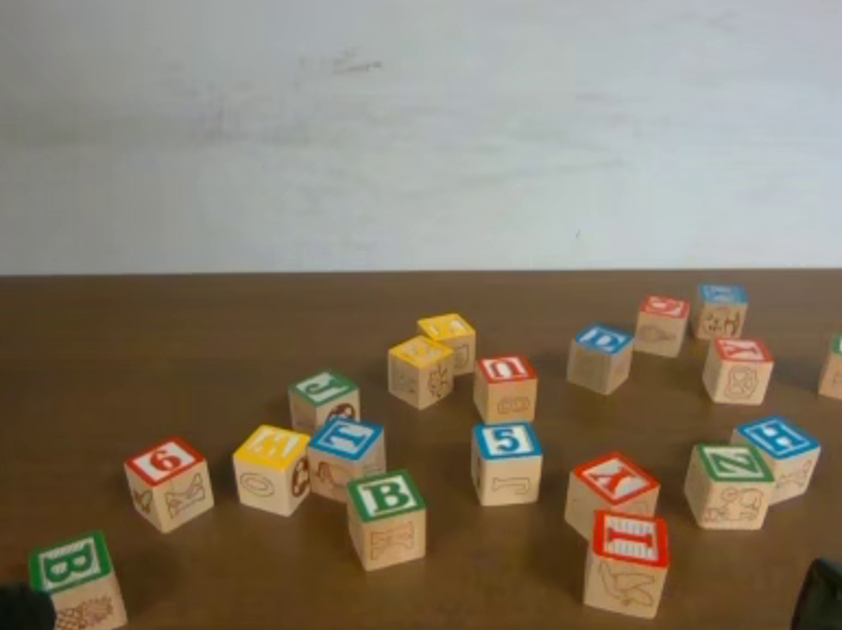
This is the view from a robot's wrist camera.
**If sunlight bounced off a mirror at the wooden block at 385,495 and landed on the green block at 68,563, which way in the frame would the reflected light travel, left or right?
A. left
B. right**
A. left

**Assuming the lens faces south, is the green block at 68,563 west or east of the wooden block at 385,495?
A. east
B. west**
A. east

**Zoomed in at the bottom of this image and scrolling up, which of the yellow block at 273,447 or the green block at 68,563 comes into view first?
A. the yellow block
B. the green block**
B. the green block

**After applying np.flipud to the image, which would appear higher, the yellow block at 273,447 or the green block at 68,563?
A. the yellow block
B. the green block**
B. the green block

